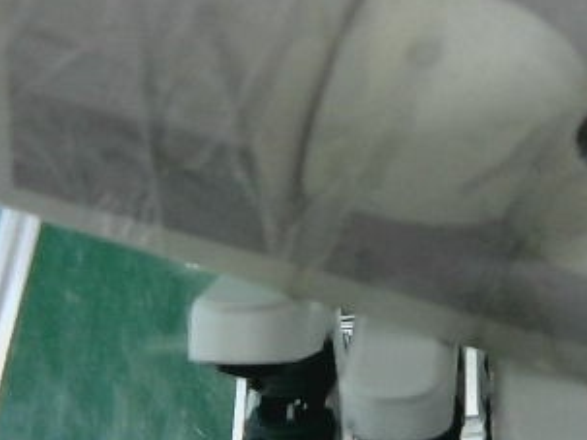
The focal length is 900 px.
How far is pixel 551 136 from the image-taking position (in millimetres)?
157

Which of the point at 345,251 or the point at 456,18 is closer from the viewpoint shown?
the point at 456,18

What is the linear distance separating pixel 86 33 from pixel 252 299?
0.207 feet

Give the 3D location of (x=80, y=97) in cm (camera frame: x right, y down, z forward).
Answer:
(-3.9, -2.2, 17.3)

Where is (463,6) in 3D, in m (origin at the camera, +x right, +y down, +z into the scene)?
(0.028, -0.036, 0.148)

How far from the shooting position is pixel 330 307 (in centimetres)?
18.4

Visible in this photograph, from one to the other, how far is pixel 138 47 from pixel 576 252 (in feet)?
0.297

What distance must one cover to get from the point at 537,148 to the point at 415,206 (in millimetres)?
26

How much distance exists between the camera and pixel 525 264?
0.177 metres

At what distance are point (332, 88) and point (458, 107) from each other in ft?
0.074

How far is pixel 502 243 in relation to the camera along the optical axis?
0.577ft

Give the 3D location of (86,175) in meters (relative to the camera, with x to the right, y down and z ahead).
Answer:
(-0.044, -0.010, 0.202)

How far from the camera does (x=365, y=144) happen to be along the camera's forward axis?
0.538 feet

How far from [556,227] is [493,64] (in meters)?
0.038

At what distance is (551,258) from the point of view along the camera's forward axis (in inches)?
6.89

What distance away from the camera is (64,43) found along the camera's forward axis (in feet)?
0.543

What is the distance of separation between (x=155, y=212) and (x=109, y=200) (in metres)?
0.012

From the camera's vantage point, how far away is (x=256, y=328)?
189 mm

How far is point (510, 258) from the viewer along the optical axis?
7.00 inches
